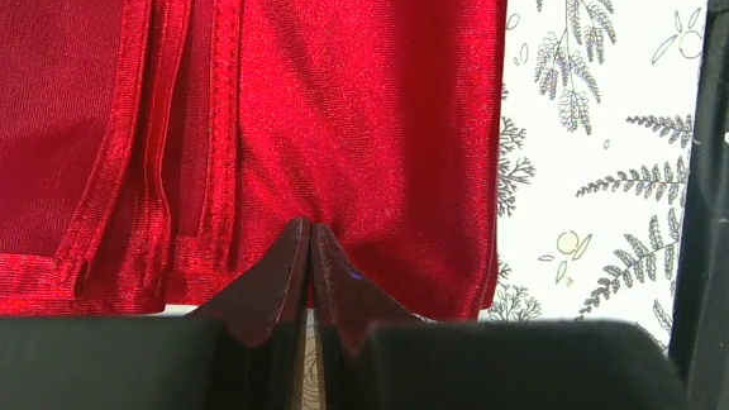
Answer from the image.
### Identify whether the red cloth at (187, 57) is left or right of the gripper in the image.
left

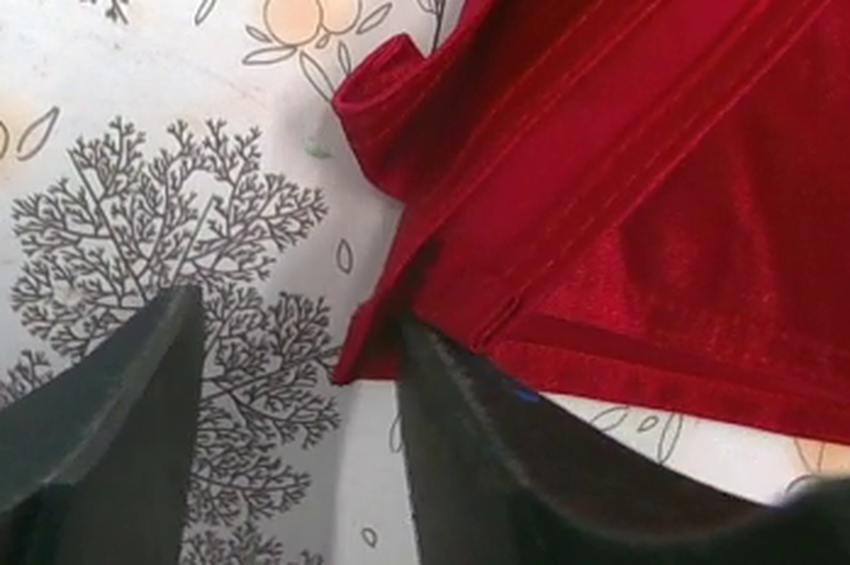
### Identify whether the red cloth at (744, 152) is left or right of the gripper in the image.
right

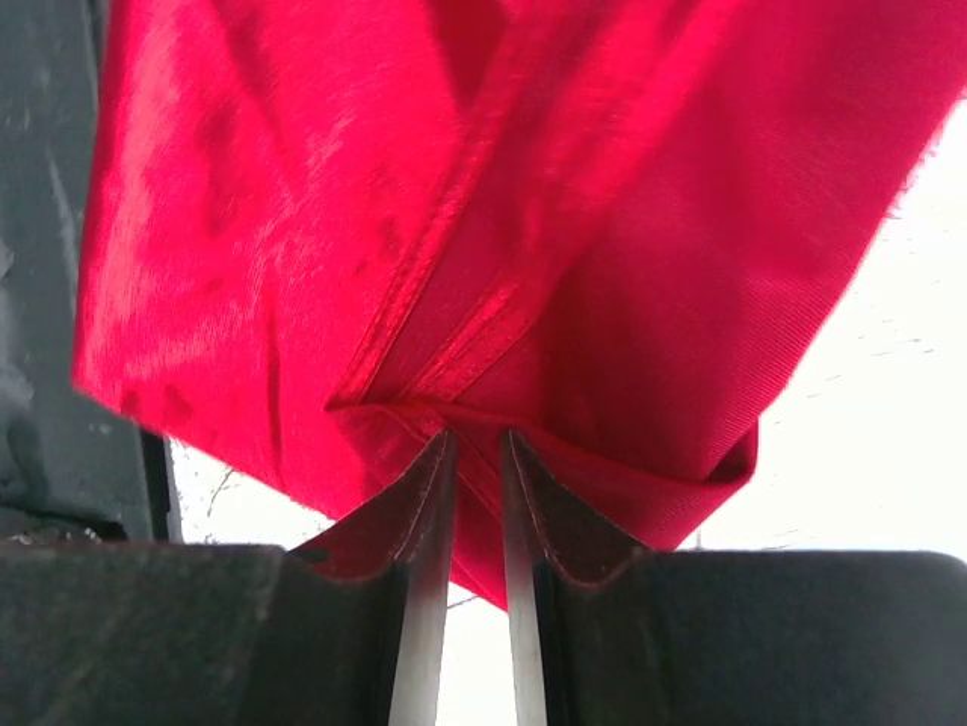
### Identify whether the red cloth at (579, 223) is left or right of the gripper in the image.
right

